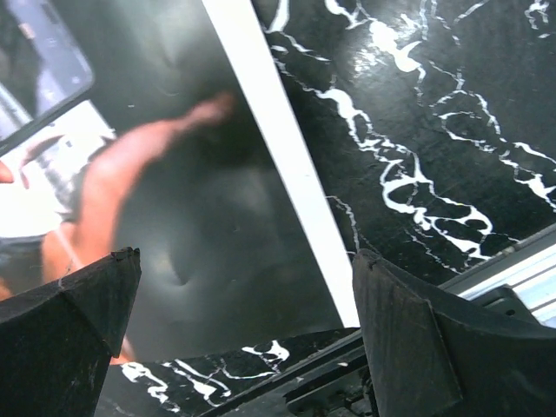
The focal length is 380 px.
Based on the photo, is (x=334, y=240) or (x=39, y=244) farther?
(x=39, y=244)

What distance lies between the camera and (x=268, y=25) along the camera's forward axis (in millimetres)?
169

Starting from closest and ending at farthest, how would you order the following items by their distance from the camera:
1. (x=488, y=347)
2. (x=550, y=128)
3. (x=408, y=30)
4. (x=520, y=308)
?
(x=488, y=347)
(x=408, y=30)
(x=550, y=128)
(x=520, y=308)

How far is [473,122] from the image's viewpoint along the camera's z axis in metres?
0.192

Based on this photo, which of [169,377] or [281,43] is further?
[169,377]

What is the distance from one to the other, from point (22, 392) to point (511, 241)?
0.816ft

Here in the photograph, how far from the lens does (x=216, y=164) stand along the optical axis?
0.190 m

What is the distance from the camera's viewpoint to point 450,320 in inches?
3.04

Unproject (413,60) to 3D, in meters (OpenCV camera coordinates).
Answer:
(0.062, -0.069, 0.177)

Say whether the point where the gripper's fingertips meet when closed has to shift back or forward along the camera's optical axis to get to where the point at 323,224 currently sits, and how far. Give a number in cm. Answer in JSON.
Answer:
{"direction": "forward", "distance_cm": 5.2}

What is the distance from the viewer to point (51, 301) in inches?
3.44

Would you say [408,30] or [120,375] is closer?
[408,30]

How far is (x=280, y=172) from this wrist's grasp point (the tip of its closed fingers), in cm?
5.6

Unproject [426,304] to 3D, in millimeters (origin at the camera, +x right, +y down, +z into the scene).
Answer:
(34, 22, 88)

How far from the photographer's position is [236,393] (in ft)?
1.038

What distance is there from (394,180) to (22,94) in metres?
0.192

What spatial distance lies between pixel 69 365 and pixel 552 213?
0.248 meters

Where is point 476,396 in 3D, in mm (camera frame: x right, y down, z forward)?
(35, 33, 67)

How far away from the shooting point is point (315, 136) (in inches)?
7.75

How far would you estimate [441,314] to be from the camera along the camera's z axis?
0.081m

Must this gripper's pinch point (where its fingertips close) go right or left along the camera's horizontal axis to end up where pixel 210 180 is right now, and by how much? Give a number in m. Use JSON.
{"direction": "left", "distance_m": 0.021}

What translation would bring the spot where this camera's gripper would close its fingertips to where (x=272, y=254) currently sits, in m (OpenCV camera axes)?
(0.010, 0.008, 0.069)

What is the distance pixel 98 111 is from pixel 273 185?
91 millimetres

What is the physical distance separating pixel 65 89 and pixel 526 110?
0.727ft

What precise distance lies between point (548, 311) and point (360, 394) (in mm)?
150

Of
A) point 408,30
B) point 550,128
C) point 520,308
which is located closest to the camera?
point 408,30

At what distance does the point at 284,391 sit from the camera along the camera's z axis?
0.313 m
